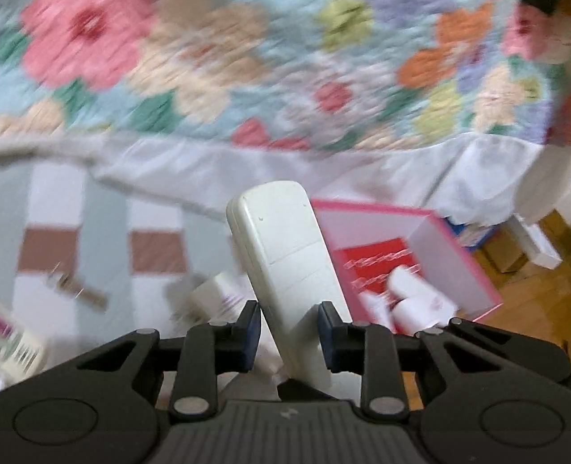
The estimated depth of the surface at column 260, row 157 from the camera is 16.6 inches.
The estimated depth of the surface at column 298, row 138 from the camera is 16.4 inches.
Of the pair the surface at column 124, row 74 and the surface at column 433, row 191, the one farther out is the surface at column 433, row 191.
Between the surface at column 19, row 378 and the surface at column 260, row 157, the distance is 14.6 inches.
